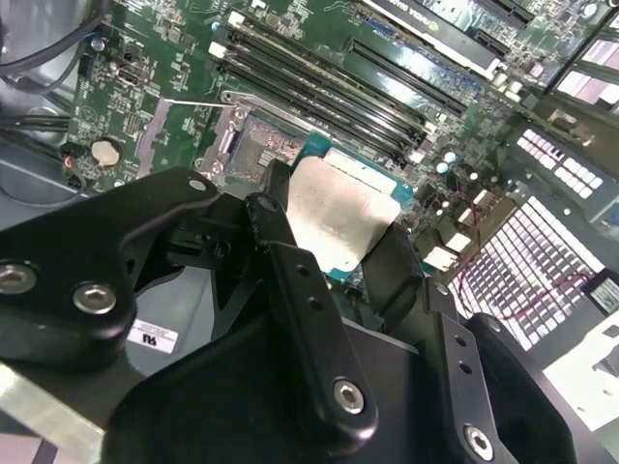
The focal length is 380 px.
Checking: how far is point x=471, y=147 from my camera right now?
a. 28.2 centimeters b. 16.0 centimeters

a

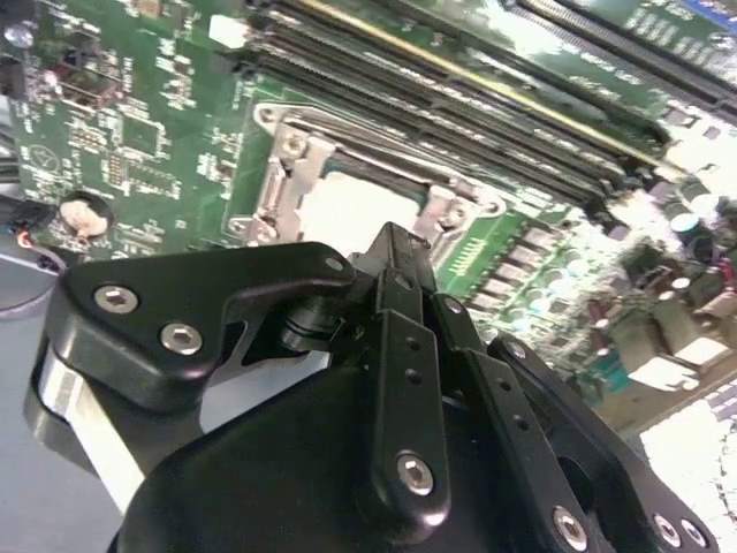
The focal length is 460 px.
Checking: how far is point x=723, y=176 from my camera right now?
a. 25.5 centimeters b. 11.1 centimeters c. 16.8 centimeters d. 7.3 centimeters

c

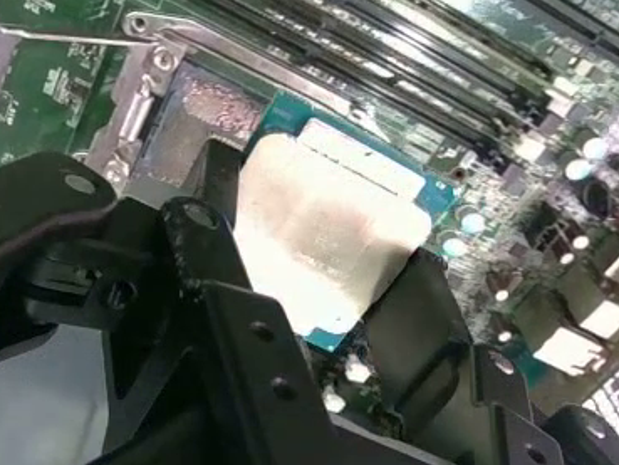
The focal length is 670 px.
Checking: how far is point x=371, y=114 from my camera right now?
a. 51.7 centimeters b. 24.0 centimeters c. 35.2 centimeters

b

